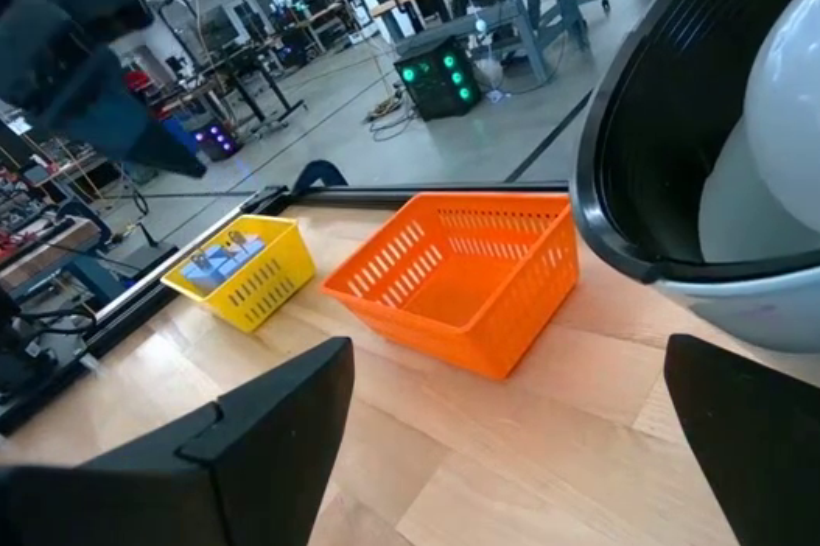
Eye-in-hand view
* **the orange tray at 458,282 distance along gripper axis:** 25.2 cm
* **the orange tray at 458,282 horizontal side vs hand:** left
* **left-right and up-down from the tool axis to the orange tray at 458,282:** left: 1.8 cm / down: 8.3 cm
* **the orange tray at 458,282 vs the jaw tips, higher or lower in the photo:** higher
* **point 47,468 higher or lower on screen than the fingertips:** lower
